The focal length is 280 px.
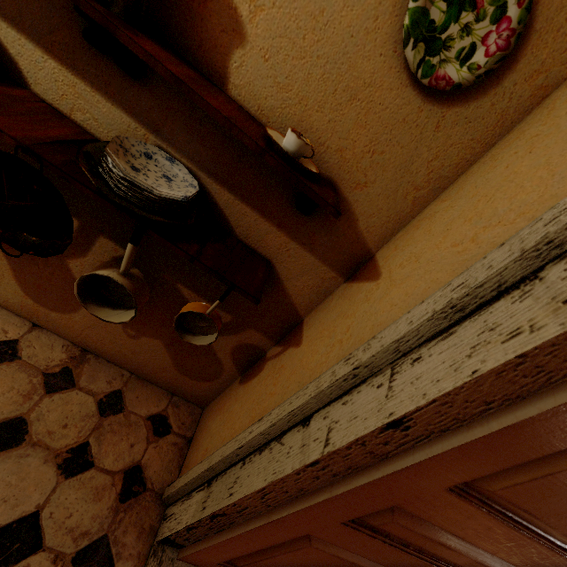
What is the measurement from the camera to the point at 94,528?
3.89ft

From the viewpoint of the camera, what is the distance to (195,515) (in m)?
1.10

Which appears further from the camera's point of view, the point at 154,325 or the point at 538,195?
the point at 154,325

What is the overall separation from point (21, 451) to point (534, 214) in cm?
196

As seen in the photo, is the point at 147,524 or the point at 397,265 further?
the point at 147,524

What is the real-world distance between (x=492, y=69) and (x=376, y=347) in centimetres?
81

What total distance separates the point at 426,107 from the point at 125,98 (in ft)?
3.12

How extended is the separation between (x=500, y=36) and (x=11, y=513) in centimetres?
223

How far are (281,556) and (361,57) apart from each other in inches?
68.3

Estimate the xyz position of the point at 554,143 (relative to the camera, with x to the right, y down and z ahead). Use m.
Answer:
(0.66, -0.34, 0.69)

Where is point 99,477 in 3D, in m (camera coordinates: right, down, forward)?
(-0.84, 0.89, 1.30)

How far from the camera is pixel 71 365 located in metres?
1.52

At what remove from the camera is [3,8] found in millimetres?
829

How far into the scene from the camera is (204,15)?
79 centimetres

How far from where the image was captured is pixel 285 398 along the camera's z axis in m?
1.05

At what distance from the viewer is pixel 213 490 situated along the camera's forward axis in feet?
3.60

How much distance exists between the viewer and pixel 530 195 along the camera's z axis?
664 mm

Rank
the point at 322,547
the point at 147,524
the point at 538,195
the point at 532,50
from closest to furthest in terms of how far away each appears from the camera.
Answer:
the point at 538,195
the point at 532,50
the point at 322,547
the point at 147,524

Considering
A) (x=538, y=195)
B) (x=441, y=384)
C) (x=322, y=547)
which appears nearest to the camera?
(x=441, y=384)

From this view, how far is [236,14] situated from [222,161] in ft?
1.28

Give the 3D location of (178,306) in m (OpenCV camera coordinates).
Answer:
(-0.51, 0.11, 1.38)

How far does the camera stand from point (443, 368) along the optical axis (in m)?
0.59
